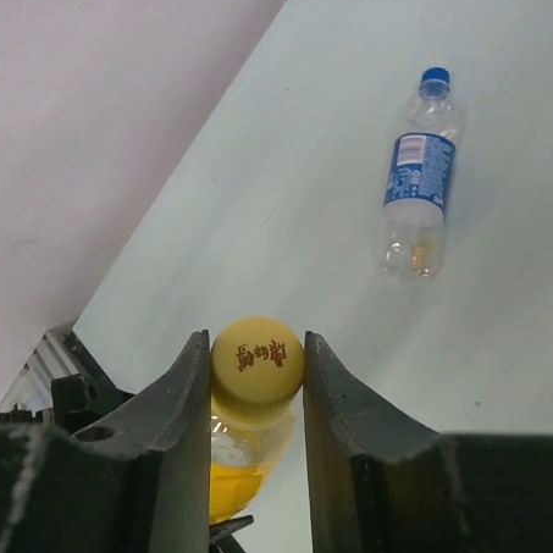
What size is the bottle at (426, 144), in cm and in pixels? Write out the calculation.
Actual span ≈ 22.6 cm
Edge pixels: (405, 274), (439, 68)
Apparent span = √((439 − 405)² + (274 − 68)²) = 209 px
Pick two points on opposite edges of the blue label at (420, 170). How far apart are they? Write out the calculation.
Actual span ≈ 5.7 cm
Edge pixels: (390, 165), (449, 176)
Apparent span = √((449 − 390)² + (176 − 165)²) = 60 px
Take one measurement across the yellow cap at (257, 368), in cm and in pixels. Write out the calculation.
Actual span ≈ 2.9 cm
Edge pixels: (257, 316), (257, 424)
Apparent span = 424 − 316 = 108 px
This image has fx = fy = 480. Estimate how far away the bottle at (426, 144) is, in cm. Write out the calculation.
Depth = focal length × actual span ÷ apparent span = 480 × 22.6 ÷ 209 = 51.9 cm
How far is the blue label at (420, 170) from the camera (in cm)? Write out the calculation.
Depth = focal length × actual span ÷ apparent span = 480 × 5.7 ÷ 60 = 45.6 cm
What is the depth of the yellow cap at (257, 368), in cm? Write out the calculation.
Depth = focal length × actual span ÷ apparent span = 480 × 2.9 ÷ 108 = 12.9 cm
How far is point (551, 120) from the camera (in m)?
0.456
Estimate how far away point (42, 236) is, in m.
0.751
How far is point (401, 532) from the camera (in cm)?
4.7
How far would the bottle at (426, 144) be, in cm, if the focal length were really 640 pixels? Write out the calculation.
Depth = focal length × actual span ÷ apparent span = 640 × 22.6 ÷ 209 = 69.2 cm
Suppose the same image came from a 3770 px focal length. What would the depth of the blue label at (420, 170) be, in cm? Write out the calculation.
Depth = focal length × actual span ÷ apparent span = 3770 × 5.7 ÷ 60 = 358.1 cm
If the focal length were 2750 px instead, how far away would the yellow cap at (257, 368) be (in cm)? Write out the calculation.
Depth = focal length × actual span ÷ apparent span = 2750 × 2.9 ÷ 108 = 73.8 cm
